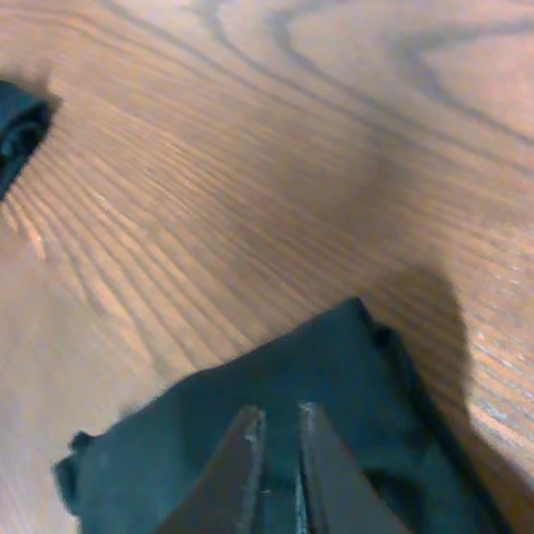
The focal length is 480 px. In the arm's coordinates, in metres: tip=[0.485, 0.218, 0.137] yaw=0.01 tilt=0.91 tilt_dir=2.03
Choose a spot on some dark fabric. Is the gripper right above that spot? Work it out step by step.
Dark fabric: at (338, 365)
Going straight down, the gripper lands at: (427, 445)
Offset right in the image: about -0.031 m
Offset up in the image: about 0.032 m
Image right, in the arm's axes = (cos(yaw), sin(yaw)) = (cos(0.01), sin(0.01)) = (1.000, 0.010)
Image up, in the arm's axes = (-sin(yaw), cos(yaw)) = (-0.010, 1.000)
Move = offset right * image right + offset up * image up = -0.031 * (1.000, 0.010) + 0.032 * (-0.010, 1.000) = (-0.031, 0.032) m
Goal = tip + move = (0.485, 0.218) + (-0.031, 0.032) = (0.454, 0.250) m
Length of the move = sqrt((-0.031)^2 + 0.032^2) = 0.045 m
Lined up (within 0.02 m)? 0.045 >= 0.02, so no
